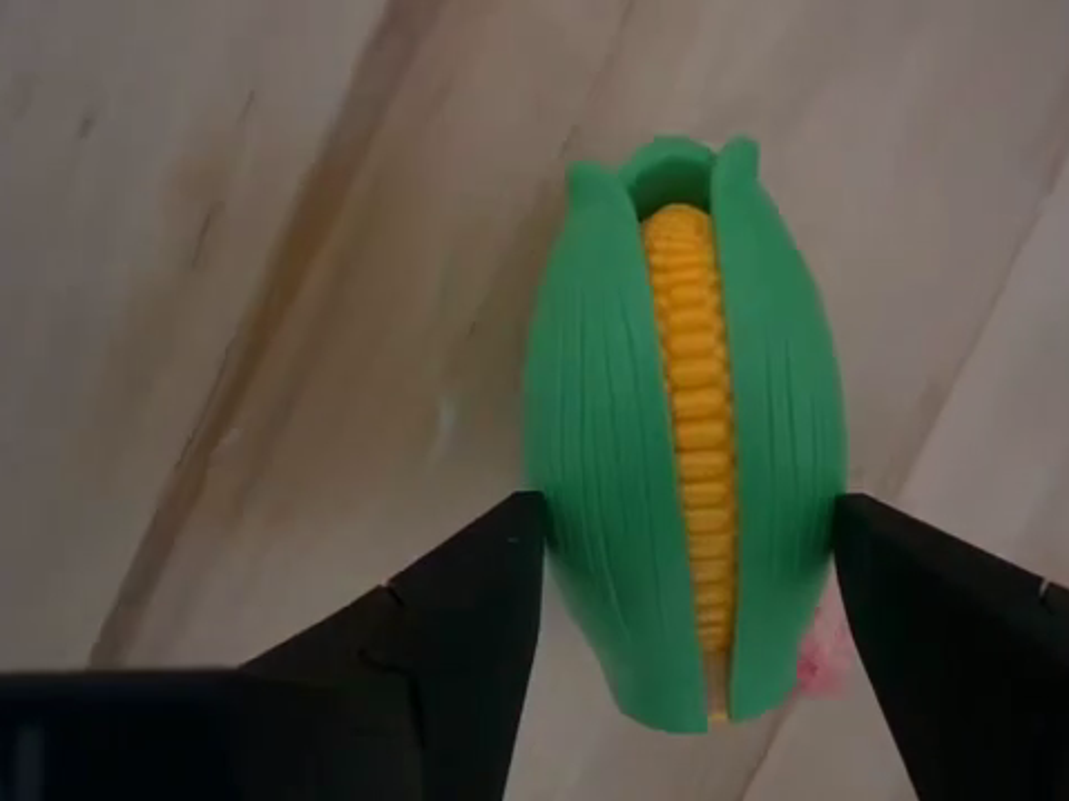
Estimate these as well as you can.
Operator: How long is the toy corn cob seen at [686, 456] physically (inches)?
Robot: 3.5 in
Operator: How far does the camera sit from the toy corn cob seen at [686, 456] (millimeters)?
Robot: 97 mm
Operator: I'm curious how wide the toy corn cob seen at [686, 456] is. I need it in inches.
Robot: 1.8 in
